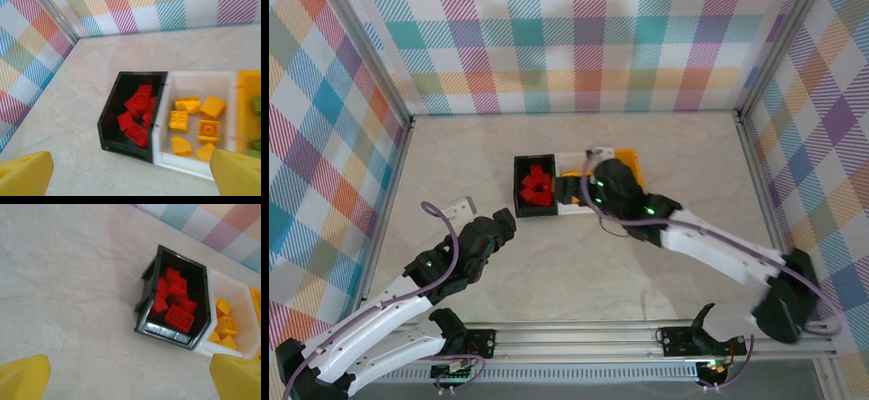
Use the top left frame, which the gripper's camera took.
**With depth held fixed, what translation aligns the gripper with the white bin seen at (183, 164)? Round it. Spell it out.**
right by nine centimetres / down by fourteen centimetres

**Teleop check — nudging the hand 6 centimetres forward, would it still be short of the white bin seen at (183, 164)?**
yes

**What's the forward offset of the black bin seen at (106, 123) from the fingertips along the tool axis? Round it. Spell it out.**
twenty-two centimetres

